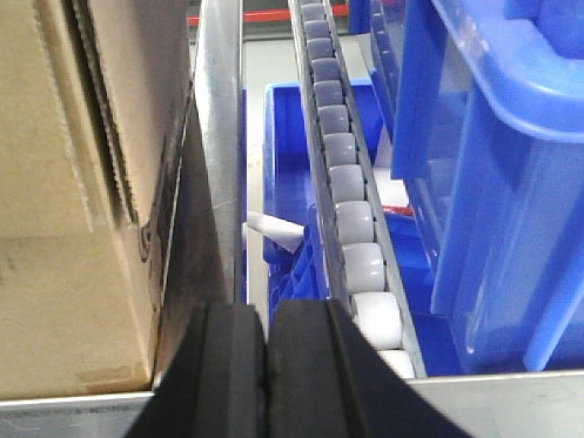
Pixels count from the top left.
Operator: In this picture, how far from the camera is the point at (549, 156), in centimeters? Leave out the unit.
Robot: 19.3
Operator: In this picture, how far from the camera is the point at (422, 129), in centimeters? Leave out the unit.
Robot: 33.7
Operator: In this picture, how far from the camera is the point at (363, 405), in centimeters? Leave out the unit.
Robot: 7.9
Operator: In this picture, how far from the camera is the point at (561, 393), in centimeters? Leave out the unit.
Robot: 28.1
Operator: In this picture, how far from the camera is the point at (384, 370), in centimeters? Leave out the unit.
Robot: 8.9
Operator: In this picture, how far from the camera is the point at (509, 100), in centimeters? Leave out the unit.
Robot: 17.0
